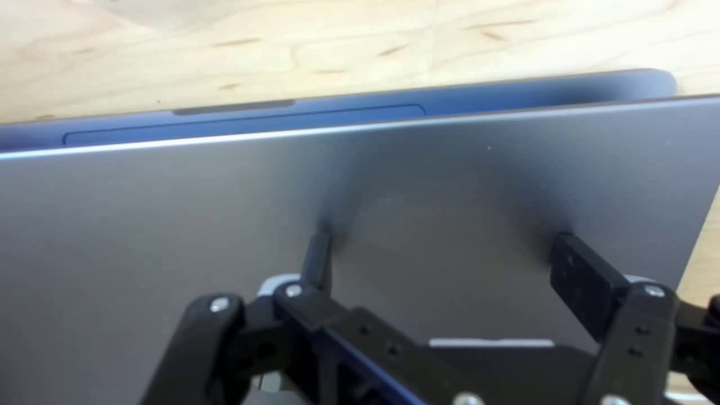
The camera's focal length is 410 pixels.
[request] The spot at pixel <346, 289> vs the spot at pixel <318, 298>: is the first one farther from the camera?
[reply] yes
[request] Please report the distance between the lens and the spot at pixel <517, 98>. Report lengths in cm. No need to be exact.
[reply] 17 cm
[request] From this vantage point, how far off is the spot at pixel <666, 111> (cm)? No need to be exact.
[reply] 13 cm
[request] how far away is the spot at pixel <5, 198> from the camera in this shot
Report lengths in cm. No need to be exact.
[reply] 16 cm
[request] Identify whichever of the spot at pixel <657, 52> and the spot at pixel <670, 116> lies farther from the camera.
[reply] the spot at pixel <657, 52>
